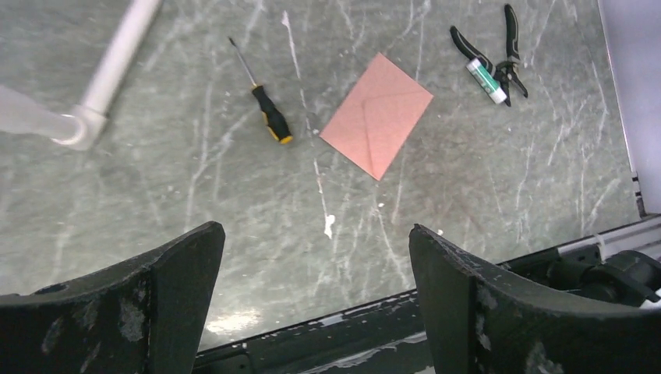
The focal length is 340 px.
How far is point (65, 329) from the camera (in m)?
0.06
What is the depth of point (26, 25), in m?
0.40
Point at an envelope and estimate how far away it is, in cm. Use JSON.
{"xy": [368, 128], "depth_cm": 49.6}
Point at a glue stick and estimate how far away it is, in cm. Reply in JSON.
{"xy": [480, 74], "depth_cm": 54.1}
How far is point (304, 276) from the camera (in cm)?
46.4
